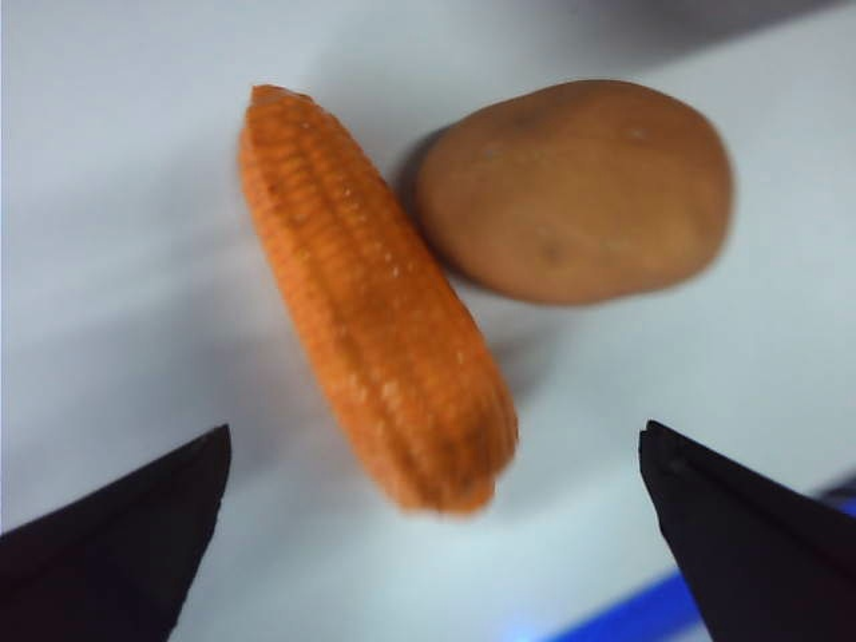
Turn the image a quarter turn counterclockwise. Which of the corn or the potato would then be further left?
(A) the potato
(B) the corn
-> A
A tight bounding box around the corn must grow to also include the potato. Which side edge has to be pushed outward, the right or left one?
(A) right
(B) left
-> A
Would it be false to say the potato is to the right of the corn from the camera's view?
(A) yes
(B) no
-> B
